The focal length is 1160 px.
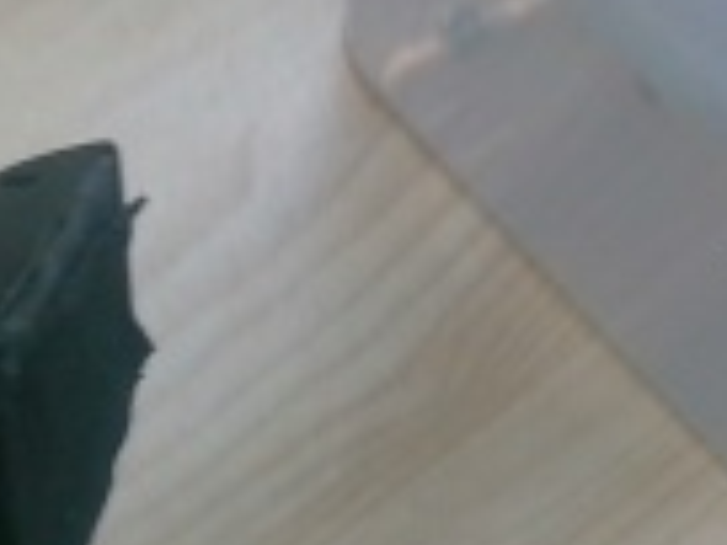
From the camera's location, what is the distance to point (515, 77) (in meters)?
0.219

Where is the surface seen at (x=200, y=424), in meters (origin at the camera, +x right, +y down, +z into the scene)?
(-0.033, 0.031, 0.240)

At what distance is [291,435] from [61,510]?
0.515ft

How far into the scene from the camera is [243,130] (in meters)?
0.267

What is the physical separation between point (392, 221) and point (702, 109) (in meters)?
0.106

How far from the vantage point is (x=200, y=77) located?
272 millimetres

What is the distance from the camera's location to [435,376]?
9.68 inches

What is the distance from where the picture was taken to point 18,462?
0.249ft

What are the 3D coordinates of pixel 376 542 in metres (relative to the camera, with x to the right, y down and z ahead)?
(0.003, 0.054, 0.232)

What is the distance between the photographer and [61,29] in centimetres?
27.6

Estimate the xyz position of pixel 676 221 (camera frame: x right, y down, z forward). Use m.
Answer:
(0.057, -0.009, 0.209)

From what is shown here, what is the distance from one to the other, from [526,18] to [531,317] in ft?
0.239

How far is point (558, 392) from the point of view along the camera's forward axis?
0.805ft

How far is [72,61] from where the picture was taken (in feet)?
0.894

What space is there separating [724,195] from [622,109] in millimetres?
23

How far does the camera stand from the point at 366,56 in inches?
10.40

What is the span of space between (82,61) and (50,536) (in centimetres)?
20.7

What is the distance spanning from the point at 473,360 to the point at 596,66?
0.076 meters
